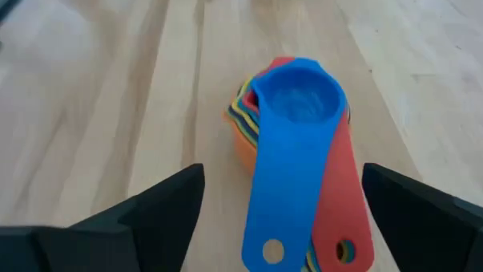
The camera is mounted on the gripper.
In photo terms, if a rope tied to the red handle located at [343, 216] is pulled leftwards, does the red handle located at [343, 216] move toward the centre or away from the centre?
toward the centre
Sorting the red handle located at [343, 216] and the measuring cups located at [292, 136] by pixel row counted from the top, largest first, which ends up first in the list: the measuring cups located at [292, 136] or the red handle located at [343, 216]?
the red handle
